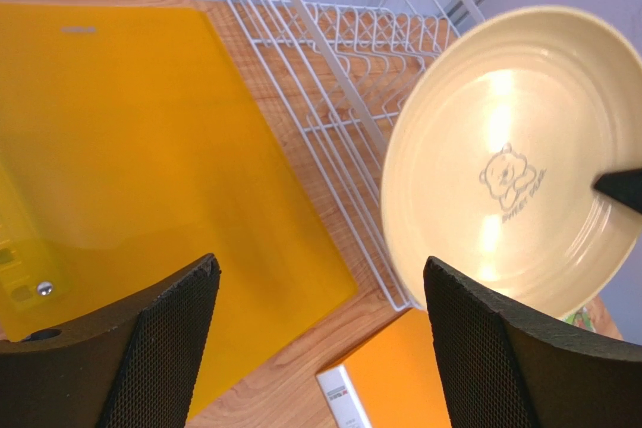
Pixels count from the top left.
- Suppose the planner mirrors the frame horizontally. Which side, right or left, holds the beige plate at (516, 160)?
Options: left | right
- left
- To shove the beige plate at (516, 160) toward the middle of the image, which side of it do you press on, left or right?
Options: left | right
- right
